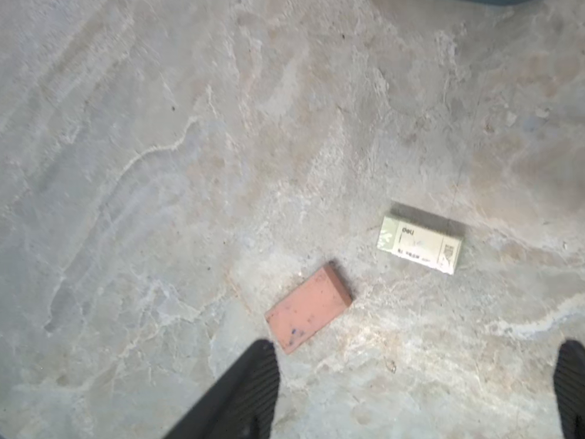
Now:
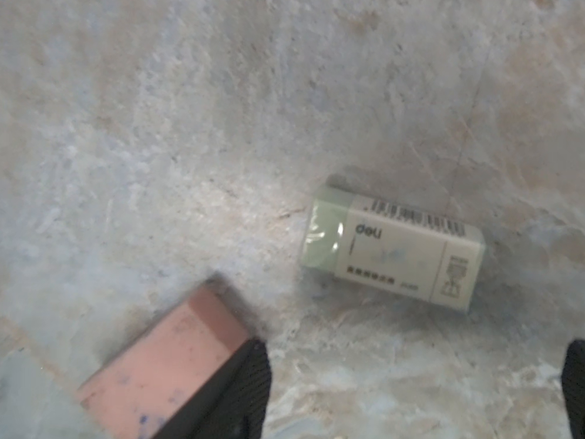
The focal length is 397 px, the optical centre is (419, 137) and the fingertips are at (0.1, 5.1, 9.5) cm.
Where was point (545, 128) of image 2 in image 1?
[494, 187]
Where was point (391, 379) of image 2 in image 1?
[418, 325]
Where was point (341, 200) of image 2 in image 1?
[396, 218]
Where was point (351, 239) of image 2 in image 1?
[400, 234]
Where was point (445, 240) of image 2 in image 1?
[443, 237]
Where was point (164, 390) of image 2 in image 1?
[305, 314]
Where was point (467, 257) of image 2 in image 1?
[453, 245]
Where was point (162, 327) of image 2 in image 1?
[309, 279]
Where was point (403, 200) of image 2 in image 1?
[425, 221]
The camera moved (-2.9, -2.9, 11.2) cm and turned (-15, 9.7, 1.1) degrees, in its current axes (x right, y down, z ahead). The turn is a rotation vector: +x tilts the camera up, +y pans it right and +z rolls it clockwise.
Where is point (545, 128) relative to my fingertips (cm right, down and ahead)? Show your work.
Match in image 1: (494, 187)
Lens distortion: small
Corrected for the turn = (494, 187) rotated by (15, -9.7, -1.1) degrees = (426, 81)
Shift in x = 426 - 545 = -119 px
Pixels from centre = 426 - 419 = 7 px
Depth = (focal length * move right - pixels from centre * move ahead) / shift = (397 * (-2.9) - 7 * 11.2) / (-119) = (-1151.3 - 78.4) / (-119) = -1229.7 / (-119) = 10.3 cm
Right of the camera = (x - centre x) * depth / focal length = (545 - 419) * 10.3 / 397 = 3.3 cm
Down from the camera = (y - centre y) * depth / focal length = (128 - 137) * 10.3 / 397 = -0.2 cm
Offset = (right, down, depth) - fingertips = (3.3, -0.2, 10.3) - (0.1, 5.1, 9.5) = (3.2, -5.3, 0.8) cm
Between the fingers? no
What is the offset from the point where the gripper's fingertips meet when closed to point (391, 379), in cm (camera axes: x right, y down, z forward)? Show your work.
Match in image 1: (418, 325)
Lens distortion: small
Corrected for the turn = (418, 325) rotated by (15, -9.7, -1.1) degrees = (355, 211)
Shift in y = 211 - 379 = -168 px
Pixels from centre = 211 - 137 = 74 px
Depth = (focal length * move down - pixels from centre * move ahead) / shift = (397 * (-2.9) - 74 * 11.2) / (-168) = (-1151.3 - 828.8) / (-168) = -1980.1 / (-168) = 11.8 cm
Right of the camera ~ -0.8 cm
Down from the camera ~ 6.7 cm
Offset = (right, down, depth) - fingertips = (-0.8, 6.7, 11.8) - (0.1, 5.1, 9.5) = (-0.9, 1.6, 2.3) cm
Between the fingers? no
